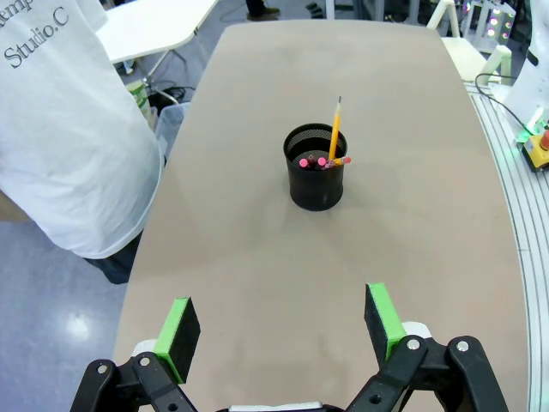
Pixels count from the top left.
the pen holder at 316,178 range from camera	383 millimetres
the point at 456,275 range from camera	380 millimetres
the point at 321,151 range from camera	438 millimetres
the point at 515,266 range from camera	368 millimetres
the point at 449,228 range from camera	417 millimetres
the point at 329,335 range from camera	371 millimetres
